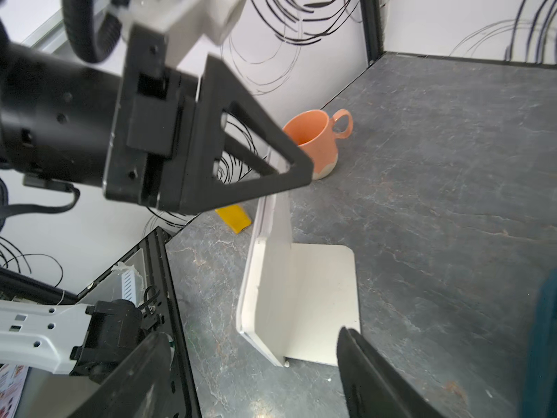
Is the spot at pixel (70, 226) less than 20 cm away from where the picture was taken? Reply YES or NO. NO
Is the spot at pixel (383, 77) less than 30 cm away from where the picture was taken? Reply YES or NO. NO
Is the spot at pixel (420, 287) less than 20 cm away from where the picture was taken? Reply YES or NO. NO
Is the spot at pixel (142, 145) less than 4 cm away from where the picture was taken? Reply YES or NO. NO
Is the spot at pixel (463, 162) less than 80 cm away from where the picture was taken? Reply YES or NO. YES
